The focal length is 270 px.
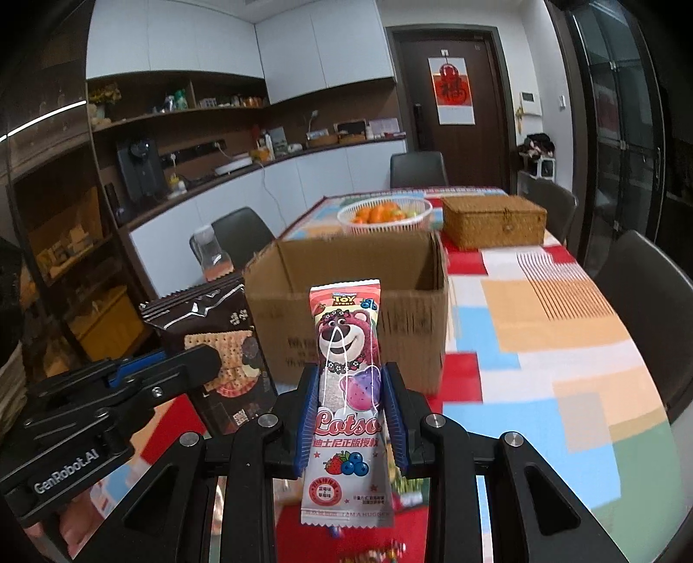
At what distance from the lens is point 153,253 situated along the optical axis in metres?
0.857

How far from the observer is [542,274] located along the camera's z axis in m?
0.451

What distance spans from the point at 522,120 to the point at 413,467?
260.3 centimetres

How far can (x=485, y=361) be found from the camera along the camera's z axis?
322 millimetres

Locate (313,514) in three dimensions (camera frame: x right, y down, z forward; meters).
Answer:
(-0.014, 0.080, 0.074)

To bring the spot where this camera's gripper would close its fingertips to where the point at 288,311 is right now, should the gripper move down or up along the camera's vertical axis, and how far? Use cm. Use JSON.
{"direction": "up", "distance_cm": 2.3}

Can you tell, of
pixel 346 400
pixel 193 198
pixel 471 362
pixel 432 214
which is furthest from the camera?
pixel 193 198

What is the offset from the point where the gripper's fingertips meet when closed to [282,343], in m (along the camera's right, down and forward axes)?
(-0.079, 0.015, 0.166)

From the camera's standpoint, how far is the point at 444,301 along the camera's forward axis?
216mm

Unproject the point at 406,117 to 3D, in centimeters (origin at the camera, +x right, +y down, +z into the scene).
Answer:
(46.6, -151.6, 183.4)

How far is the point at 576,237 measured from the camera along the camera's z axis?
142.2 cm

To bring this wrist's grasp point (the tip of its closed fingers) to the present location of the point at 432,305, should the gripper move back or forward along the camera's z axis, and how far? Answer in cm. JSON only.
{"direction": "forward", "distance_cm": 8.9}

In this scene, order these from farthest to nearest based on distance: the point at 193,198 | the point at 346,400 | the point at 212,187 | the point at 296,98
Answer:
the point at 296,98, the point at 212,187, the point at 193,198, the point at 346,400

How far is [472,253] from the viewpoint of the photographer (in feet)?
1.836

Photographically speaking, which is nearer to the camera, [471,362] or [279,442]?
[279,442]

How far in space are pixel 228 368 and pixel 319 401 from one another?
0.063 m

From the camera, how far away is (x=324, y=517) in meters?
0.073

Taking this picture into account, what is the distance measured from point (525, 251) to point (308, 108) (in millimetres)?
2249

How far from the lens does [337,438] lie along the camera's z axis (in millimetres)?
92

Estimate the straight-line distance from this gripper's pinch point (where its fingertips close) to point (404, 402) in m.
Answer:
0.047

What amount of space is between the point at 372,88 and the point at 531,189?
1.707 meters

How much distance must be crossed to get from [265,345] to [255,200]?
56.90 inches

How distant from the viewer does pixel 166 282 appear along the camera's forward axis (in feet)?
3.070

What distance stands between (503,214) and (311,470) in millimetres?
626

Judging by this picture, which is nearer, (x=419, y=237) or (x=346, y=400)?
(x=346, y=400)

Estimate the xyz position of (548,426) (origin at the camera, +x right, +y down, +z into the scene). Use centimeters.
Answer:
(22.8, 14.7, 21.7)
